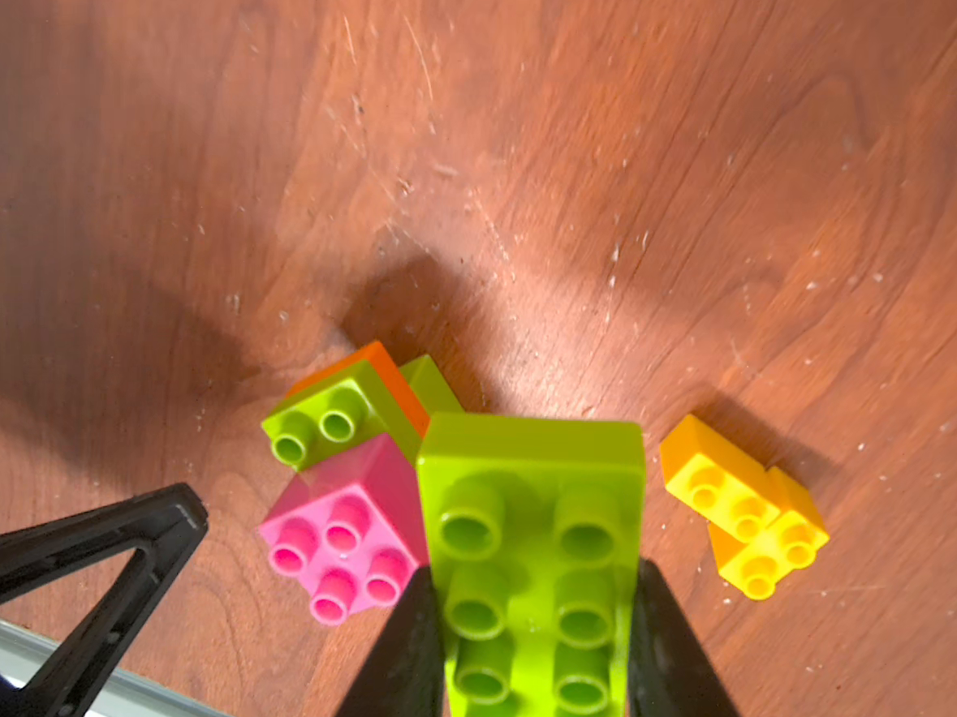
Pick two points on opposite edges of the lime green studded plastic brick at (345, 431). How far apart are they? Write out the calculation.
Real size ~ 3.2 cm
Edges: (287, 465), (397, 403)
Size in pixels = sqrt((397 - 287)**2 + (465 - 403)**2) = 126 px
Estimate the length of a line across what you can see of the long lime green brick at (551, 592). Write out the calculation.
Real size ~ 2.9 cm
Edges: (435, 585), (631, 597)
Size in pixels = sqrt((631 - 435)**2 + (597 - 585)**2) = 196 px
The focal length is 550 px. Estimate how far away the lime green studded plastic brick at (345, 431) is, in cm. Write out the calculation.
Depth = focal length * real size / size in pixels = 550 * 3.2 / 126 = 14.0 cm
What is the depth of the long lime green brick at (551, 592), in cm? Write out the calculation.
Depth = focal length * real size / size in pixels = 550 * 2.9 / 196 = 8.1 cm
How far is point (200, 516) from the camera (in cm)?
15.9
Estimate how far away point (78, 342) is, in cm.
18.7
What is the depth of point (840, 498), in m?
0.180
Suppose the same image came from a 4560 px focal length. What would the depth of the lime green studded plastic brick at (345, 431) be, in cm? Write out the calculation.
Depth = focal length * real size / size in pixels = 4560 * 3.2 / 126 = 115.8 cm
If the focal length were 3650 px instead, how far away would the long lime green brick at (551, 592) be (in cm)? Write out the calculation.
Depth = focal length * real size / size in pixels = 3650 * 2.9 / 196 = 54.0 cm
